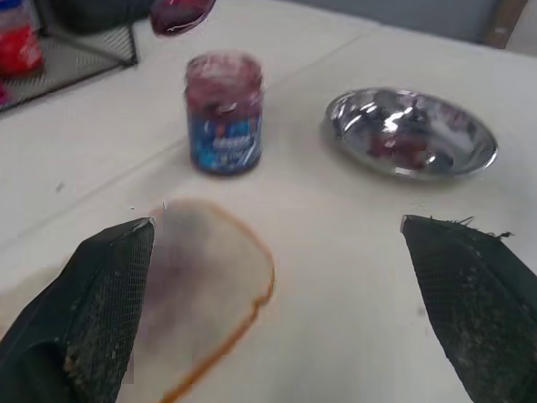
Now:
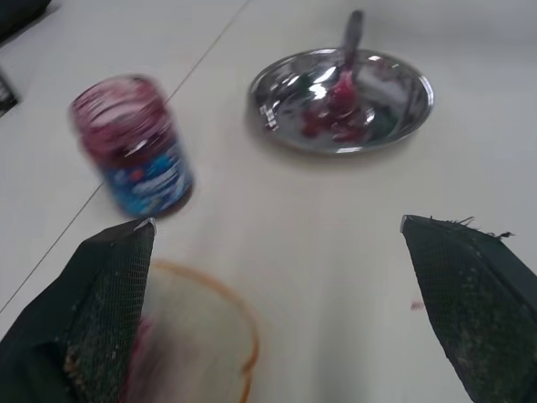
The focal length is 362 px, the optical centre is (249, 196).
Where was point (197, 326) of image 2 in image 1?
[228, 256]
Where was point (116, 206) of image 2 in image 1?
[190, 155]
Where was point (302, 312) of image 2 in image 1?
[318, 282]
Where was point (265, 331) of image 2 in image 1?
[281, 285]
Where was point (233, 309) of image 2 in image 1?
[261, 257]
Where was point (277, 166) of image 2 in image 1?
[335, 170]
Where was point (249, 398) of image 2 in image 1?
[251, 327]
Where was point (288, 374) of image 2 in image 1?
[290, 322]
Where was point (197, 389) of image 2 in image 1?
[212, 301]
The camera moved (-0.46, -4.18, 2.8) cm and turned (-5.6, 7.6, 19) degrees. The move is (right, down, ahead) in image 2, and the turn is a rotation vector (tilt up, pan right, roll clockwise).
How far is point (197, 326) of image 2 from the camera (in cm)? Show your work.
Same point in image 1: (228, 256)
Lens distortion: small
Corrected for the turn = (228, 256) rotated by (5.6, -7.6, -19) degrees = (196, 233)
Disparity in y = 233 - 326 = -93 px
Pixels from centre = 233 - 196 = 37 px
Depth = (focal length * move down - pixels from centre * move ahead) / disparity = (362 * (-4.18) - 37 * 2.8) / (-93) = (-1513.16 - 103.6) / (-93) = -1616.76 / (-93) = 17.4 cm
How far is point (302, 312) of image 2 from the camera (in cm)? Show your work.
Same point in image 1: (318, 282)
Lens distortion: small
Corrected for the turn = (318, 282) rotated by (5.6, -7.6, -19) degrees = (287, 226)
Disparity in y = 226 - 312 = -86 px
Pixels from centre = 226 - 196 = 30 px
Depth = (focal length * move down - pixels from centre * move ahead) / disparity = (362 * (-4.18) - 30 * 2.8) / (-86) = (-1513.16 - 84) / (-86) = -1597.16 / (-86) = 18.6 cm
